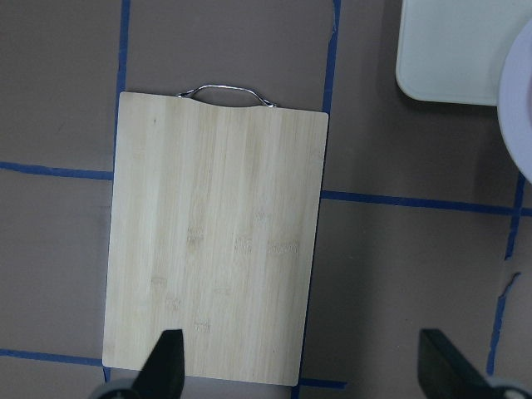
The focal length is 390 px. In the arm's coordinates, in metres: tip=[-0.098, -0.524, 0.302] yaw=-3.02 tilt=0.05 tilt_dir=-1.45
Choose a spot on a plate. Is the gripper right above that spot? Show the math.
Plate: at (514, 108)
Where the gripper would land: (281, 235)
Offset right in the picture ≈ 0.216 m
Offset up in the picture ≈ 0.126 m
Picture right, in the arm's axes = (cos(yaw), sin(yaw)) = (cos(-3.02), sin(-3.02)) = (-0.993, -0.121)
Picture up, in the arm's axes = (-sin(yaw), cos(yaw)) = (0.121, -0.993)
Move = offset right × picture right + offset up × picture up = 0.216 × (-0.993, -0.121) + 0.126 × (0.121, -0.993) = (-0.199, -0.151) m
New position = tip + move = (-0.098, -0.524) + (-0.199, -0.151) = (-0.297, -0.675) m
Distance to move = √((-0.199)² + (-0.151)²) = 0.250 m
Lined up (within 0.02 m)? 0.250 ≥ 0.02, so no
